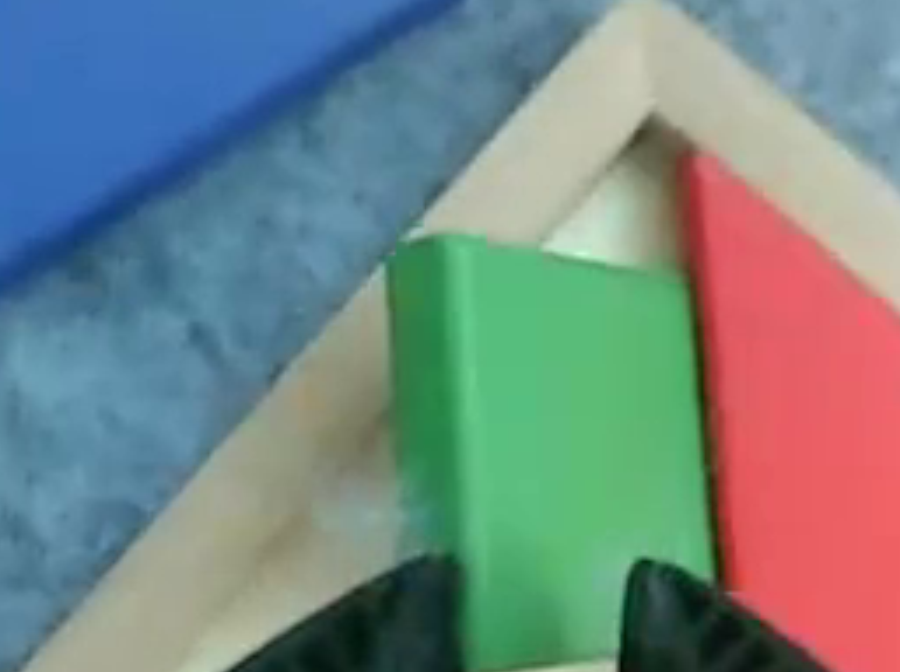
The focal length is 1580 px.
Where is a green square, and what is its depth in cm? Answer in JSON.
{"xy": [548, 372], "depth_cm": 13.0}
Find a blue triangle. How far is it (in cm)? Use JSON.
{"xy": [134, 22], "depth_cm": 15.1}
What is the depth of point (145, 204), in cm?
15.8
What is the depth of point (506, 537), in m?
0.12
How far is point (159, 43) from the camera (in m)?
0.15
